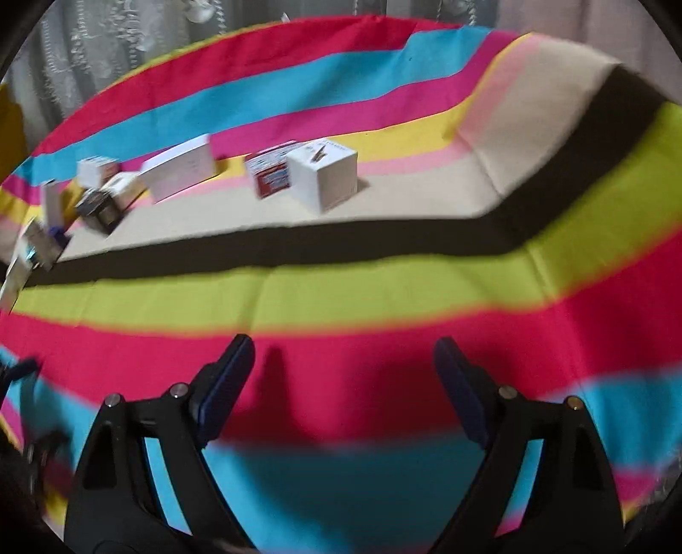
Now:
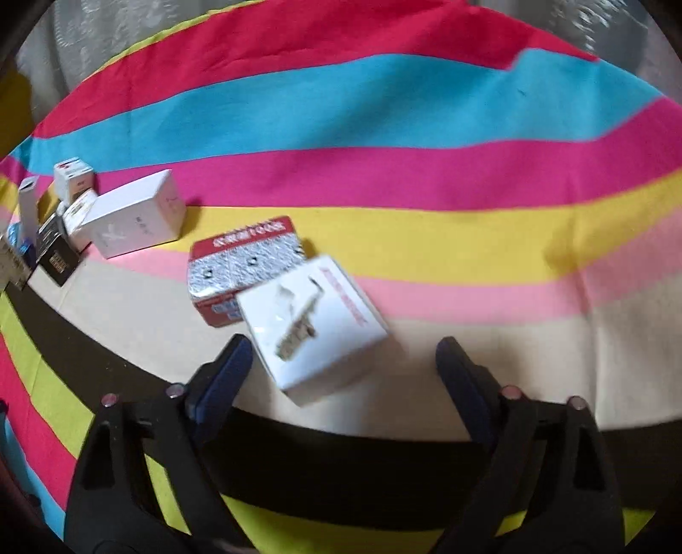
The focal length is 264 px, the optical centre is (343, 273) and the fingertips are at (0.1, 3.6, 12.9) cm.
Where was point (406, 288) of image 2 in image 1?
[365, 164]
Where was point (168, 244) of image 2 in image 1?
[209, 180]
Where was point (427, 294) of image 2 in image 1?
[377, 164]
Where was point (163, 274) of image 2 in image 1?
[213, 190]
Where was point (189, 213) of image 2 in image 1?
[219, 163]
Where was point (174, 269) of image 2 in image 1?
[223, 184]
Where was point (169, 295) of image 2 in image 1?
[224, 197]
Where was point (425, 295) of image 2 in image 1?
[376, 164]
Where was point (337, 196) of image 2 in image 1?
[317, 135]
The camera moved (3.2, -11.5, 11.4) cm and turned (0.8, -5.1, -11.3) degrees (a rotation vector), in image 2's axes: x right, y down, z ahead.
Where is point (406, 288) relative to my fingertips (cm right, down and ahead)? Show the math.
In image 1: (365, 164)
Lens distortion: too large to triangulate
Depth ≈ 14.1 cm
Right of the camera = (x - centre x) * depth / focal length = (406 - 343) * 14.1 / 264 = 3.4 cm
Down from the camera = (y - centre y) * depth / focal length = (288 - 273) * 14.1 / 264 = 0.8 cm
Offset = (right, down, depth) - fingertips = (3.4, 0.8, 14.1) - (0.1, 3.6, 12.9) = (3.3, -2.8, 1.2) cm
Would closing now pinch that exact spot? no
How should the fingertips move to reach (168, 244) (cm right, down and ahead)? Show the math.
In image 1: (209, 180)
Lens distortion: too large to triangulate
Depth ≈ 16.8 cm
Right of the camera ≈ -13.3 cm
Down from the camera ≈ -2.1 cm
Offset = (right, down, depth) - fingertips = (-13.3, -2.1, 16.8) - (0.1, 3.6, 12.9) = (-13.4, -5.7, 3.9) cm
Would closing now pinch that exact spot? no
